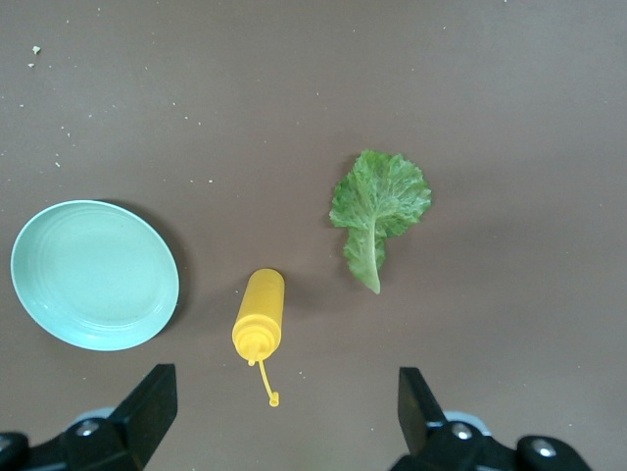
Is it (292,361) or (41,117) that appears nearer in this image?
(41,117)

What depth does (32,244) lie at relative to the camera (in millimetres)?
454

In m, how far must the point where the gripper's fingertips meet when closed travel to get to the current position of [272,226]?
0.33

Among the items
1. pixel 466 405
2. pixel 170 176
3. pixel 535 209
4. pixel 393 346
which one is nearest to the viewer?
pixel 170 176

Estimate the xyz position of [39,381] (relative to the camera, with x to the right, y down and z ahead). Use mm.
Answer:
(-386, 201, 525)

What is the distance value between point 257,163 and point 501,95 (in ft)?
0.99

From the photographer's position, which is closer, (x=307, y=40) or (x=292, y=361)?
(x=307, y=40)

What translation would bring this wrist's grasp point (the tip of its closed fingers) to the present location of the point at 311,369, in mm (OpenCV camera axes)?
(3, 129, 378)

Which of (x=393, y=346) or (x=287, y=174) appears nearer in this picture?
(x=287, y=174)

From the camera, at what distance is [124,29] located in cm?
40.8

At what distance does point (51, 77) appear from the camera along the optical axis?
41.7cm

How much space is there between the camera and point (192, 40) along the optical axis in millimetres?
414

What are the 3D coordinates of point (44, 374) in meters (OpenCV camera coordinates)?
(-0.378, 0.190, 0.522)

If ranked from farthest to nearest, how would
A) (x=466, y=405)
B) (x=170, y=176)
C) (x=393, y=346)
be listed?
(x=466, y=405) → (x=393, y=346) → (x=170, y=176)

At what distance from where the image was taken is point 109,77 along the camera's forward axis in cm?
42.0

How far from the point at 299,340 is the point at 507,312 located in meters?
0.29

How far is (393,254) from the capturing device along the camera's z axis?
0.50m

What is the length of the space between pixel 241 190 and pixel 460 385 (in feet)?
1.39

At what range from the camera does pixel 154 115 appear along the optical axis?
434 millimetres

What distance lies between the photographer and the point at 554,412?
1.915ft

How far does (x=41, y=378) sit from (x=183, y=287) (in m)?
0.25

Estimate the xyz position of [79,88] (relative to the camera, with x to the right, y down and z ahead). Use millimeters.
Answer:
(-266, -167, 422)

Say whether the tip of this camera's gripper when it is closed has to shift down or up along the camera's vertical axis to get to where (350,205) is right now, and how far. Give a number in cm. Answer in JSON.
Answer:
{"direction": "up", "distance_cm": 9.9}

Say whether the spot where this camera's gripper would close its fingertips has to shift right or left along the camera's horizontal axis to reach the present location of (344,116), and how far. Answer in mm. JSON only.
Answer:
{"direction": "right", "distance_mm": 44}

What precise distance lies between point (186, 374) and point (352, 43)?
0.48 meters

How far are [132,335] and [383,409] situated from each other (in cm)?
37.3

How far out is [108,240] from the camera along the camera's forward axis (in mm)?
468
